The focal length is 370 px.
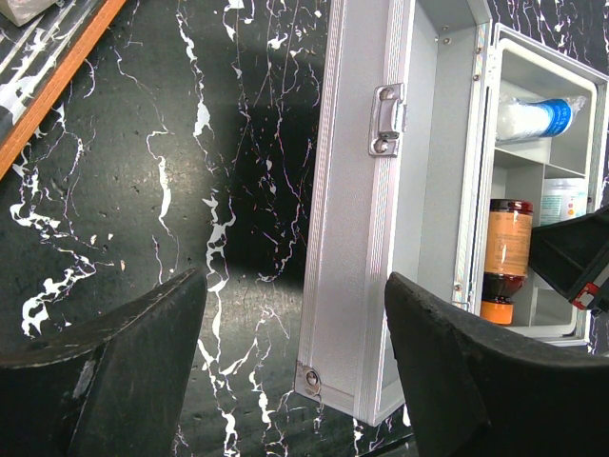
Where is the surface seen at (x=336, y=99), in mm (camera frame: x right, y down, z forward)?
(17, -59, 168)

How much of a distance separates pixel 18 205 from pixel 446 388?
29.4 centimetres

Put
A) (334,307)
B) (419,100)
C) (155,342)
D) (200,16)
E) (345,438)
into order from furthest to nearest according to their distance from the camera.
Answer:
(345,438) > (200,16) > (419,100) > (334,307) > (155,342)

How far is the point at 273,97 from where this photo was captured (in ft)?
1.096

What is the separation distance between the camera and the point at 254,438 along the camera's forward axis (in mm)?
337

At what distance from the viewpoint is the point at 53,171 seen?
0.877 feet

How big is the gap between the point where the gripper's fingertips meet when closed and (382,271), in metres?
0.036

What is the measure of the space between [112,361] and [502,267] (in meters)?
0.288

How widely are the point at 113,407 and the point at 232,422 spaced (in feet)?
0.934

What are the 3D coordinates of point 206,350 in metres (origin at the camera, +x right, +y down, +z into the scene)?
(-0.077, 0.102, 0.317)

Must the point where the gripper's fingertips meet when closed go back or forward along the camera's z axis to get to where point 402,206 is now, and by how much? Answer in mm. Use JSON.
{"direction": "forward", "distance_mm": 85}

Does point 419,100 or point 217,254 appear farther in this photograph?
point 217,254

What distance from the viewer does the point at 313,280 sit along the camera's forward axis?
169 mm

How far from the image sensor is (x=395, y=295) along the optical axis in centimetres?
13.1

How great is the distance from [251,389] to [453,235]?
22.0cm

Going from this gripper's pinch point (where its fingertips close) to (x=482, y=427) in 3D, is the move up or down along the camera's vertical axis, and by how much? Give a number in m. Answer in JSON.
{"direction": "down", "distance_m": 0.018}

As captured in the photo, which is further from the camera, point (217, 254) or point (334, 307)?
point (217, 254)

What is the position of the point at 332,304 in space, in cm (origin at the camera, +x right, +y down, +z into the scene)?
(1.5, 3.2, 16.2)

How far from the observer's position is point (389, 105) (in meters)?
0.148

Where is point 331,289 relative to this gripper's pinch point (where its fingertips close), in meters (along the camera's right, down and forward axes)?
(0.017, 0.007, 0.013)

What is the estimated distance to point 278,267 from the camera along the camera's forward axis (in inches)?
13.42

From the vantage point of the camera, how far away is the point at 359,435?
384 millimetres

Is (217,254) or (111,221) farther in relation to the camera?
(217,254)

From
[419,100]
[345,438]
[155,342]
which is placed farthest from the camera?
[345,438]

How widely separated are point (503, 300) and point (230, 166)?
24.9cm

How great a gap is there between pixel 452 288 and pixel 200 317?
166 millimetres

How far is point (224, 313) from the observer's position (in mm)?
322
